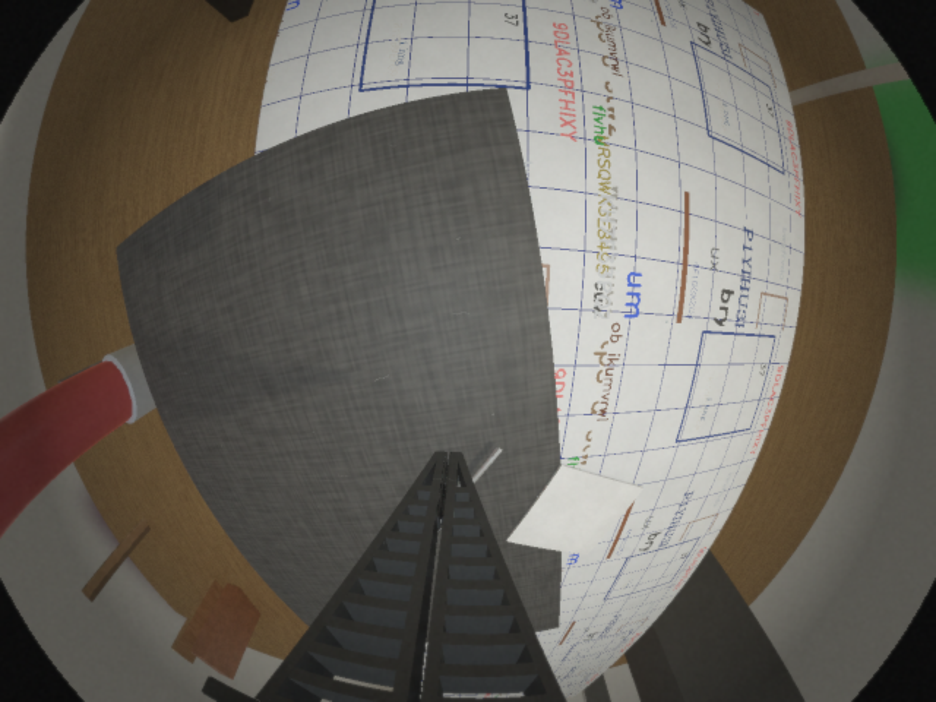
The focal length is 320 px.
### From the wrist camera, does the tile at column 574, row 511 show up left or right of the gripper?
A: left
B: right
B

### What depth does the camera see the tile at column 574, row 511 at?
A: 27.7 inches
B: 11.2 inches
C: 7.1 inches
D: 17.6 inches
B

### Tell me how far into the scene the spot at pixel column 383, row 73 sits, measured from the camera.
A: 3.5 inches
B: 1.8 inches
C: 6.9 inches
C

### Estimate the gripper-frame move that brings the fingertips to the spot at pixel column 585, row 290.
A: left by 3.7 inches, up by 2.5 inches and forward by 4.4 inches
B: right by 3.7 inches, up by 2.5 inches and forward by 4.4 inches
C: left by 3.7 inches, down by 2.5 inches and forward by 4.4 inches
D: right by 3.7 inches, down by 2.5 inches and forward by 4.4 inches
B

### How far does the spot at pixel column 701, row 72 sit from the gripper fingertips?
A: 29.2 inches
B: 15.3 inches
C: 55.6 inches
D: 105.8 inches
B

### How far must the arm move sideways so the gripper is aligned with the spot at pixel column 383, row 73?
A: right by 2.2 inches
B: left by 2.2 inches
B

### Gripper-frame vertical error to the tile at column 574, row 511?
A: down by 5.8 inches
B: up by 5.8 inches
A

